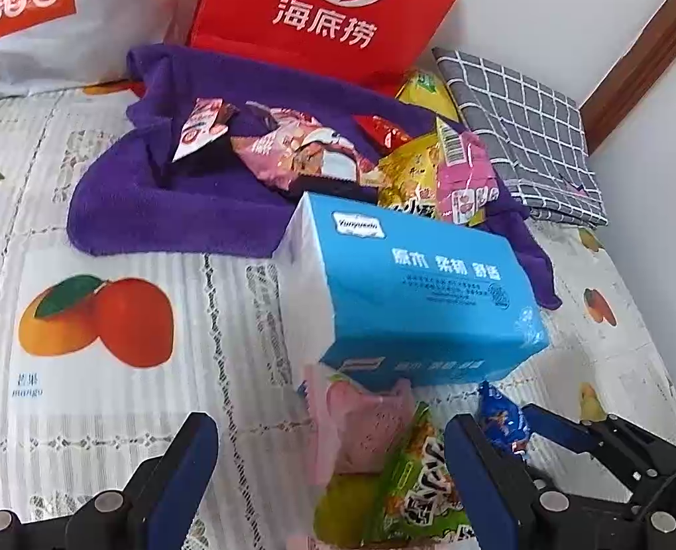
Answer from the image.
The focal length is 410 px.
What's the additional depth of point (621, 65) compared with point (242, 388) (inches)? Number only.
14.1
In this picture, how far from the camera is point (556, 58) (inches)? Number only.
21.2
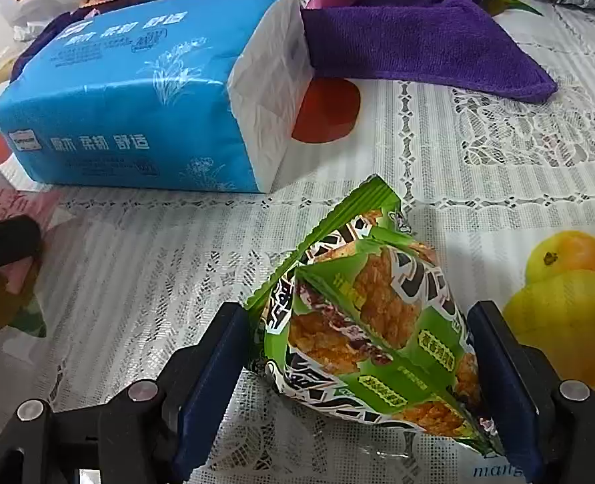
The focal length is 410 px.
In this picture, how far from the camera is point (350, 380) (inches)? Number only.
3.3
